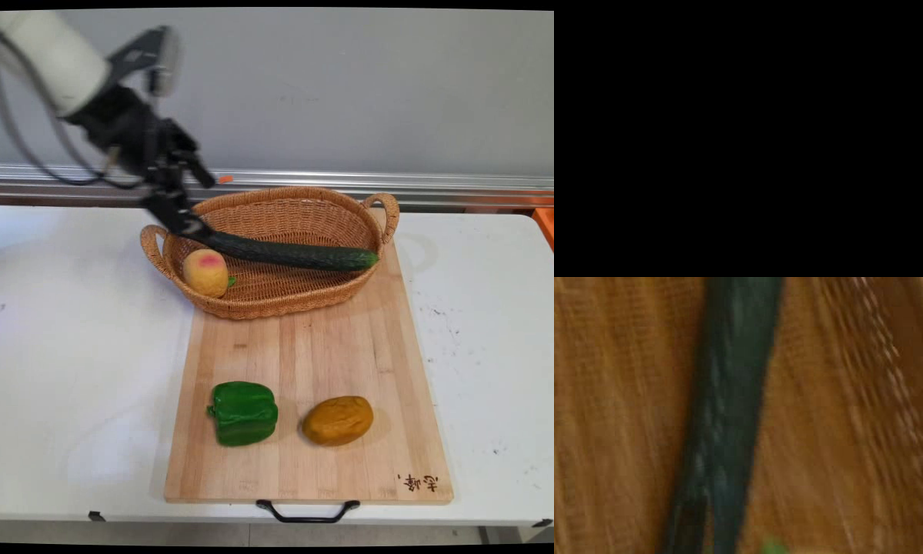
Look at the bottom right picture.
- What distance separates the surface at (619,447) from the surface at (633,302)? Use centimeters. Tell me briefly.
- Taking depth into account, the surface at (619,447) and the surface at (633,302) are 8.6 cm apart.
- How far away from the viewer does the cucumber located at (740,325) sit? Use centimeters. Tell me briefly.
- The estimated depth of the cucumber located at (740,325) from the camera is 33.6 cm.
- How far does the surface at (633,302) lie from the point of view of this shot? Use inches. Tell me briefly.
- In camera coordinates, the surface at (633,302) has a depth of 16.9 in.
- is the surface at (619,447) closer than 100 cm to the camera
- yep
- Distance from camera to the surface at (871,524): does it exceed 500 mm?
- nope
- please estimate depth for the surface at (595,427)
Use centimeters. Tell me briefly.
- Relative to the camera, the surface at (595,427) sits at a depth of 41.1 cm.
